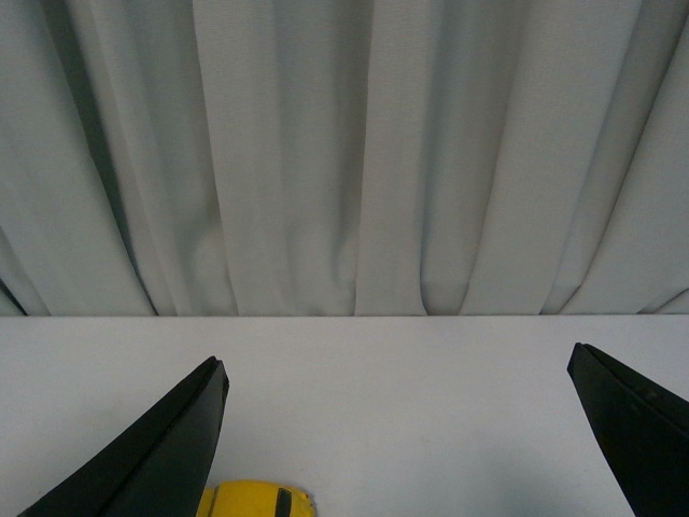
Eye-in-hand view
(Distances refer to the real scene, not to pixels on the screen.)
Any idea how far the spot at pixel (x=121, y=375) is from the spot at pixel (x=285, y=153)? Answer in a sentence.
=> That's roughly 11.8 in.
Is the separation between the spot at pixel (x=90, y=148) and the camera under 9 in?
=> nope
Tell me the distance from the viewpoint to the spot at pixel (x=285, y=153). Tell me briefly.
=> 15.5 in.
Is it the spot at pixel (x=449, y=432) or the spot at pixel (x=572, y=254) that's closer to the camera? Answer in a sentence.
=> The nearer one is the spot at pixel (x=449, y=432).
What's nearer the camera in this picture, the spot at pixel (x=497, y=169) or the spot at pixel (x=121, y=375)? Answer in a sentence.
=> It looks like the spot at pixel (x=497, y=169) is nearer.
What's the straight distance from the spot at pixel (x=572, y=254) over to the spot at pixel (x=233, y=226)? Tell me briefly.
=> approx 14.5 in
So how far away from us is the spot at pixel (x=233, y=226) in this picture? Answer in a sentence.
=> The spot at pixel (x=233, y=226) sits about 17.6 in away.
